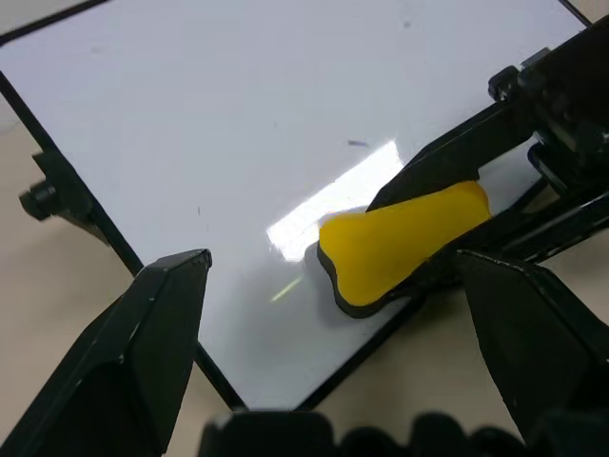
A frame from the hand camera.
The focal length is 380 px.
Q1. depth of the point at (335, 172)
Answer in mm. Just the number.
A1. 162

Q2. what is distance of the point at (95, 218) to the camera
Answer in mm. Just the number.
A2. 140

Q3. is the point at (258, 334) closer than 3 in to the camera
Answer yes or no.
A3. No.

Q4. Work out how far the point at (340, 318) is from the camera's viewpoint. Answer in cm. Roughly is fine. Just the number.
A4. 14

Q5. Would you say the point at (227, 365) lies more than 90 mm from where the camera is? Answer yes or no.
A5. Yes.

